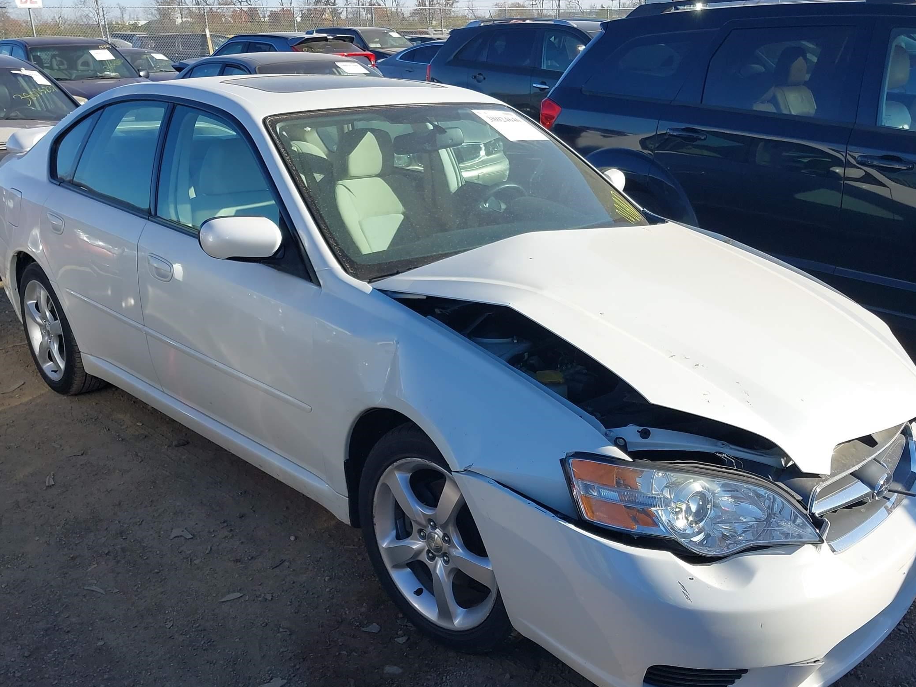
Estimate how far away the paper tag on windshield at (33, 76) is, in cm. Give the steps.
Edges: (13, 70), (50, 84)
Physical span ≈ 36.7 cm
Span in the image = √((50 − 13)² + (84 − 70)²) = 40 px
Focal length ≈ 900 px
Distance = focal length × physical span / span in the image = 900 × 36.7 / 40 = 825.8 cm
